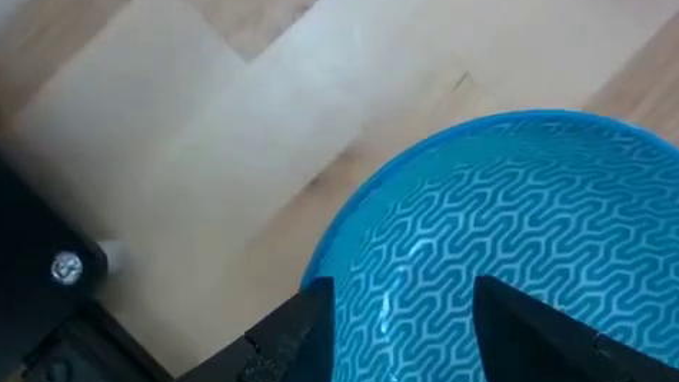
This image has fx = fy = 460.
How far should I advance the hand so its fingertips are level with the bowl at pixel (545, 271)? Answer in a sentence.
The along-axis distance from the fingertips to the bowl at pixel (545, 271) works out to 0.033 m.
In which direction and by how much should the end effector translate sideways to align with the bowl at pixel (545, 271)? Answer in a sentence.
The off-center distance of the bowl at pixel (545, 271) from the gripper centerline is 0.047 m right.
